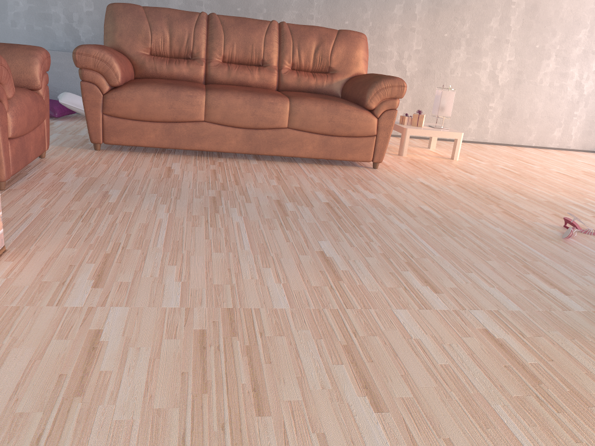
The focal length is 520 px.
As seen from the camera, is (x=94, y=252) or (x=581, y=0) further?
(x=581, y=0)

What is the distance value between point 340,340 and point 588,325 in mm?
869

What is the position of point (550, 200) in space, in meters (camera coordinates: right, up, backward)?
(1.66, 0.15, -3.38)

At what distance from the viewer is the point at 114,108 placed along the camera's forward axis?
3263 millimetres

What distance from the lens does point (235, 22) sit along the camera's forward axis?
3.98 meters

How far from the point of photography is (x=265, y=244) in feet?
6.80

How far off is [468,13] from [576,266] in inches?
151

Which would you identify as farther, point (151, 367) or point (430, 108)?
point (430, 108)

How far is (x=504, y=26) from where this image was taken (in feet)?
17.5

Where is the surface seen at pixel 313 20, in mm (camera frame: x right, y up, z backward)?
(154, 1960, -4973)

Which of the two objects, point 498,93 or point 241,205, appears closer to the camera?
point 241,205

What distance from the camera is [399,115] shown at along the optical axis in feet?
17.8

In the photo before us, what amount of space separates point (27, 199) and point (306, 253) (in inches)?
50.7

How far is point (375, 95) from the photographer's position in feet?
11.6

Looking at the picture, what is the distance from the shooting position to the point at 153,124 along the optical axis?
336cm

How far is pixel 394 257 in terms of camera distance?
2.08m

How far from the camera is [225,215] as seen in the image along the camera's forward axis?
7.76ft

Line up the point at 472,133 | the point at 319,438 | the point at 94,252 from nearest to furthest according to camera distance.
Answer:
the point at 319,438 < the point at 94,252 < the point at 472,133

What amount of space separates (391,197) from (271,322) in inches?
67.4

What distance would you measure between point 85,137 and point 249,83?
1.27 metres

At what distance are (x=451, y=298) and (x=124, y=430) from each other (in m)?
1.16

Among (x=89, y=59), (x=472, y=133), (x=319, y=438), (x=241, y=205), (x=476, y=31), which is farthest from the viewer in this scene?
(x=472, y=133)

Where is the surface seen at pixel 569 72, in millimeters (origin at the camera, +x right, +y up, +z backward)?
(2968, 1644, -5617)
